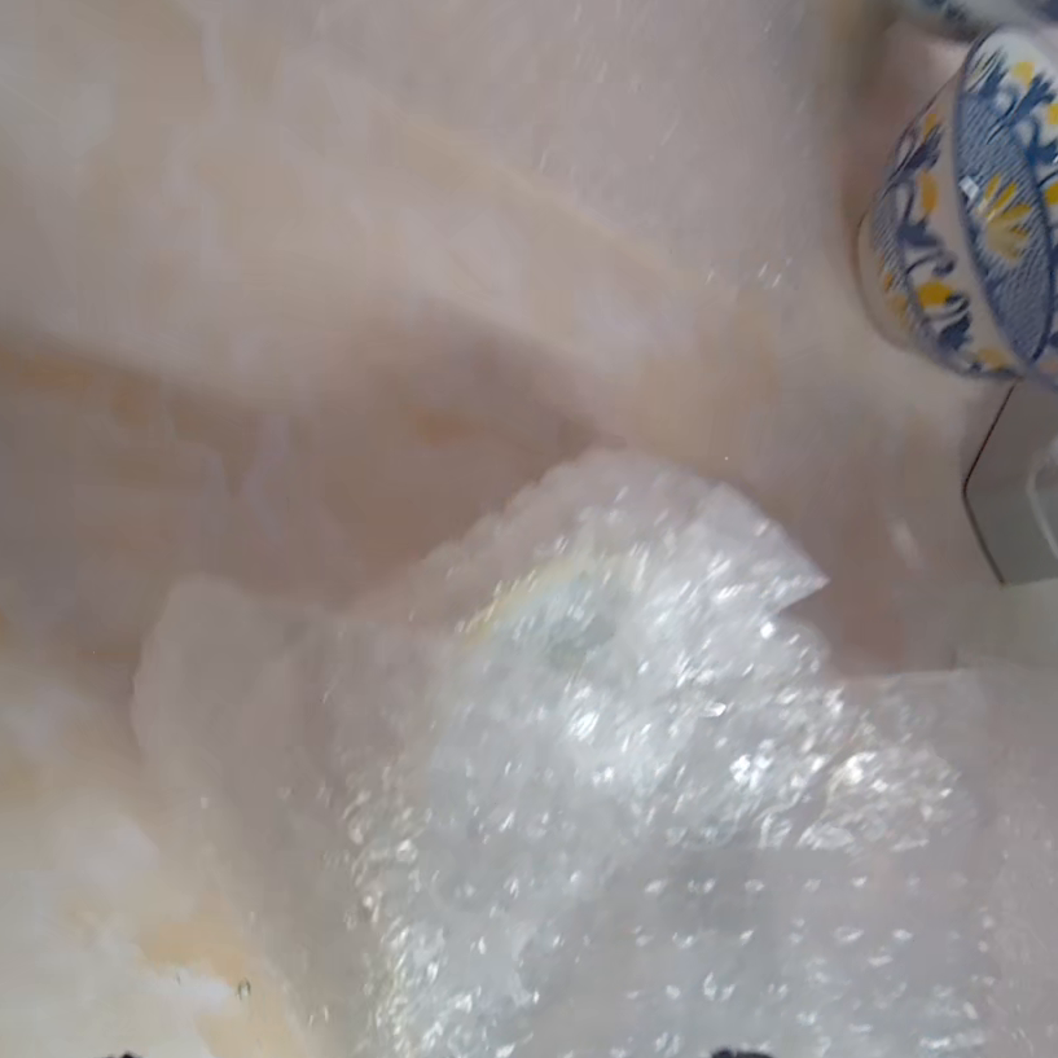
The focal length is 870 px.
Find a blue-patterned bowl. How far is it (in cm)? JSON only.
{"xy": [991, 267], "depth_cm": 27.6}
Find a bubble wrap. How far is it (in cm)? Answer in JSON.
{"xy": [584, 850], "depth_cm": 15.7}
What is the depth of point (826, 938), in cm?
16.3
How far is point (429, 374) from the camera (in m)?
0.223
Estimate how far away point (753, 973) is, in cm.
16.0
